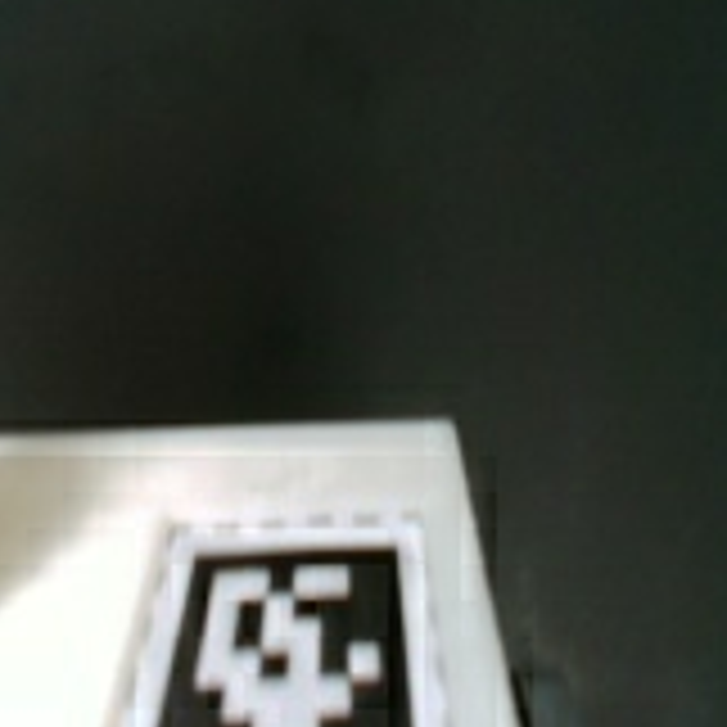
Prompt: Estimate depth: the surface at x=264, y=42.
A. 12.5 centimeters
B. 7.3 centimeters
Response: A

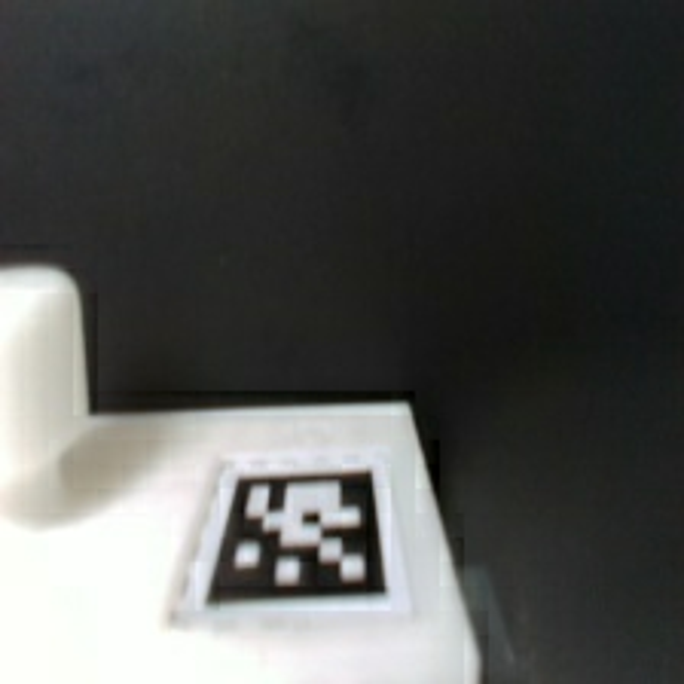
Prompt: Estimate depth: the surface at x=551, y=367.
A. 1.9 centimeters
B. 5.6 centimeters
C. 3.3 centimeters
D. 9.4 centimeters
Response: D

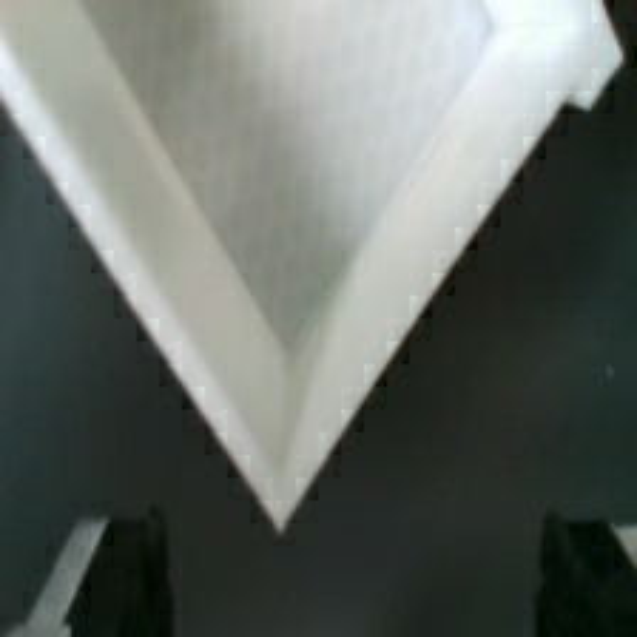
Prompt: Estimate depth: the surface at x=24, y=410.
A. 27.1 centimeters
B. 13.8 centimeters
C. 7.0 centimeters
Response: B

